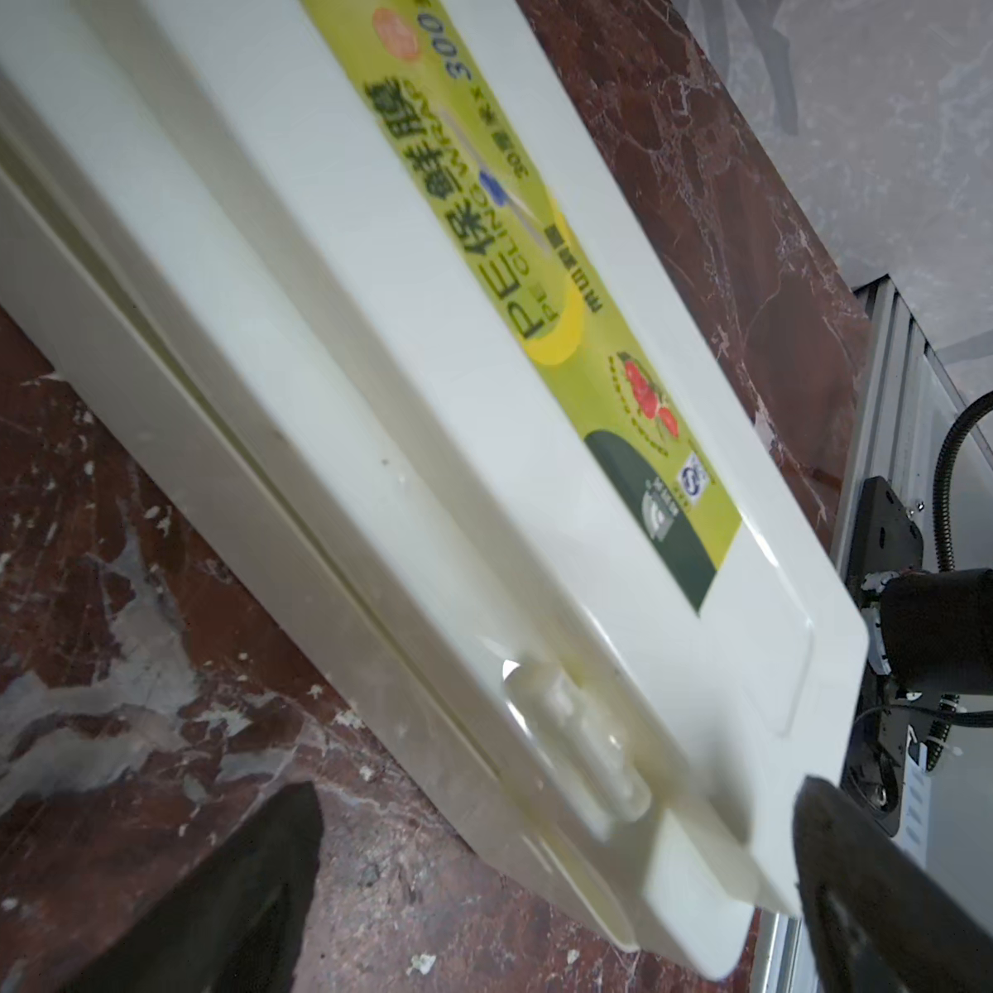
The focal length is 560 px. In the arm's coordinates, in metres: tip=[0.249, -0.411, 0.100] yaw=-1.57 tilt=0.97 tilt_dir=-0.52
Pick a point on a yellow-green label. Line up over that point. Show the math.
Yellow-green label: pixel (400, 50)
Where the gripper would land: (534, 802)
Error right in the picture ≈ -0.044 m
Error up in the picture ≈ 0.116 m
Picture right, in the arm's axes = (cos(yaw), sin(yaw)) = (cos(-1.57), sin(-1.57)) = (0.001, -1.000)
Picture up, in the arm's axes = (-sin(yaw), cos(yaw)) = (1.000, 0.001)
Move = error right * picture right + error up * picture up = -0.044 * (0.001, -1.000) + 0.116 * (1.000, 0.001) = (0.116, 0.044) m
Target = tip + move = (0.249, -0.411) + (0.116, 0.044) = (0.365, -0.367) m
Length of the move = sqrt(0.116^2 + 0.044^2) = 0.124 m
Lined up before the move (within 0.02 m)? 0.124 >= 0.02, so no
